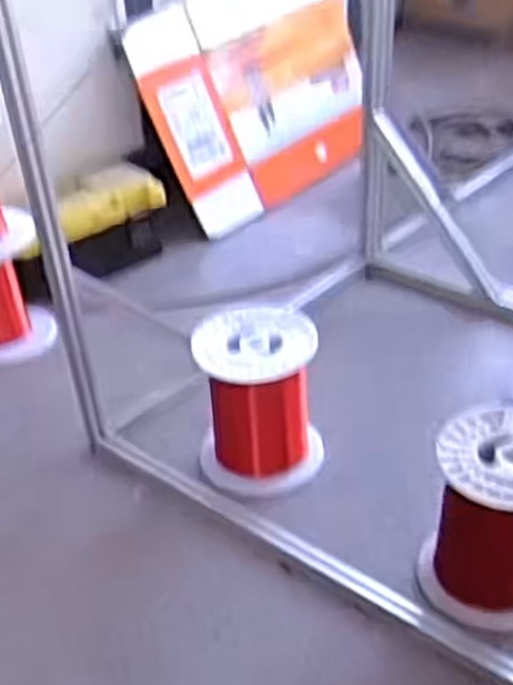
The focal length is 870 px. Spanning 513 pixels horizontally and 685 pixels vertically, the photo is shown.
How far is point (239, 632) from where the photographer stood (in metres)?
1.150

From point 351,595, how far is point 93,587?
38.8 cm

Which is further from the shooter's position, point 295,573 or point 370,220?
point 370,220

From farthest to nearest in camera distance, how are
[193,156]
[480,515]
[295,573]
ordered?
[193,156] → [295,573] → [480,515]

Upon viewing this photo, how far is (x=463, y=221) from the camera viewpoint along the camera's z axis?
1828 mm

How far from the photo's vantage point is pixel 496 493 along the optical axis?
1.058 m

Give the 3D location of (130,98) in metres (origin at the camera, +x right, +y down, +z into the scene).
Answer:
(-0.280, -0.514, 2.075)

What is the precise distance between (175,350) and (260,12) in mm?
1107

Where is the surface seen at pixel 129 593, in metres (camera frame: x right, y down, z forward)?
(-0.190, 0.372, 1.246)

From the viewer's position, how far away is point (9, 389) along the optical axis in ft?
5.221

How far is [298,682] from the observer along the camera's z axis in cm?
106.3

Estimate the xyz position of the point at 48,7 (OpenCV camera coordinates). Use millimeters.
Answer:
(-440, -678, 2019)

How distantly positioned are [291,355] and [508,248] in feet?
1.969

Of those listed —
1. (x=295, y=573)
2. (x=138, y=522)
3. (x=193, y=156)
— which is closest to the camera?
(x=295, y=573)

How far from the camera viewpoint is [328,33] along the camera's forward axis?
2.374 meters

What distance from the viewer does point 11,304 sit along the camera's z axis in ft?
5.827

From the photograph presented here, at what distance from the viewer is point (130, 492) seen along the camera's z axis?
1.413m

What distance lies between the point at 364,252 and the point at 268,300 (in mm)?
228

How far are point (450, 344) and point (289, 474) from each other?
55.9 centimetres

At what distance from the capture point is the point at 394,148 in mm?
1799

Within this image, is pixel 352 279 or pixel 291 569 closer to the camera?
pixel 291 569

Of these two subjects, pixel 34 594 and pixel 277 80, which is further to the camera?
pixel 277 80

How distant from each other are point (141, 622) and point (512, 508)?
538 mm
